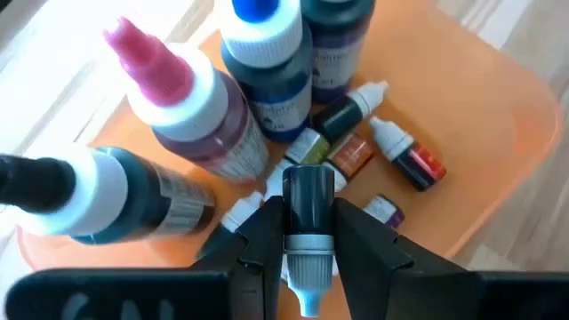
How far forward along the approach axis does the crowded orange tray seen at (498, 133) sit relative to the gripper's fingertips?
2.7in.
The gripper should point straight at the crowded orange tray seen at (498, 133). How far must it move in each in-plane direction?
Right by 4.5in, up by 0.6in.
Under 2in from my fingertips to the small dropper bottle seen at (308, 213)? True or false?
True.
